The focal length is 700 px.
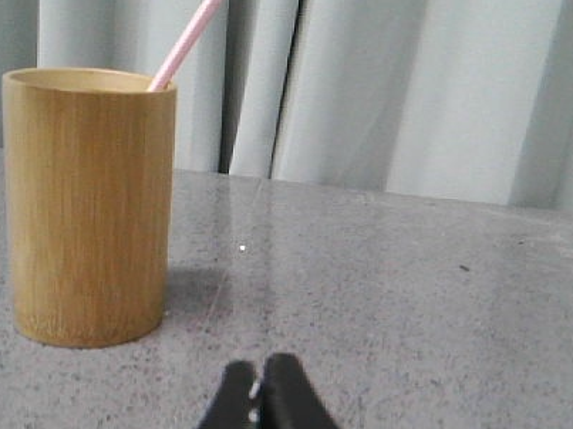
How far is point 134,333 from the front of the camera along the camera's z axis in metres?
0.35

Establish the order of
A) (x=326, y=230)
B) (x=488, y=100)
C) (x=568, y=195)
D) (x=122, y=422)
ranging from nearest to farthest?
(x=122, y=422) → (x=326, y=230) → (x=488, y=100) → (x=568, y=195)

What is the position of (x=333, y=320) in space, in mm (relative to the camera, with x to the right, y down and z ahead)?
(27, 61, 407)

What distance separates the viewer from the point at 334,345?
0.38 metres

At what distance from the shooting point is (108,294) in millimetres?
339

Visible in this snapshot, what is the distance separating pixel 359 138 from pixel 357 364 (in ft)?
1.25

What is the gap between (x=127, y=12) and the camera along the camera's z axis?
68.7 centimetres

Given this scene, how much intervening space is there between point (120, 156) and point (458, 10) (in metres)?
0.45

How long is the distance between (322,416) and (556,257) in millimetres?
506

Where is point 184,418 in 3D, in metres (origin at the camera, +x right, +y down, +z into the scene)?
(-0.044, 0.088, 0.300)

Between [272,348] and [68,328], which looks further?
[272,348]

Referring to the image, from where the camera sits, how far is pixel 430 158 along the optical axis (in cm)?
71.4

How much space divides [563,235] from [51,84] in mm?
447

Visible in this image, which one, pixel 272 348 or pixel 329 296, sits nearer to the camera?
pixel 272 348

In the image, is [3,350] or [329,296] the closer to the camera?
[3,350]

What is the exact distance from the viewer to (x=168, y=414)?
0.989 ft

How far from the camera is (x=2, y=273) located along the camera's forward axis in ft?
1.38

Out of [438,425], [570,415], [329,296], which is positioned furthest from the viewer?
[329,296]

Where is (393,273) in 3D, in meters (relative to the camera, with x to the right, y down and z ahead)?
(0.074, 0.041, 0.487)

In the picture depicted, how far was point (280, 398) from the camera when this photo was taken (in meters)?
0.10

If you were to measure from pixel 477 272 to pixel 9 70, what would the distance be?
49.8 centimetres

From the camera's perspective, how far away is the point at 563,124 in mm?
694

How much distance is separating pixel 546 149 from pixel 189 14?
0.37 meters
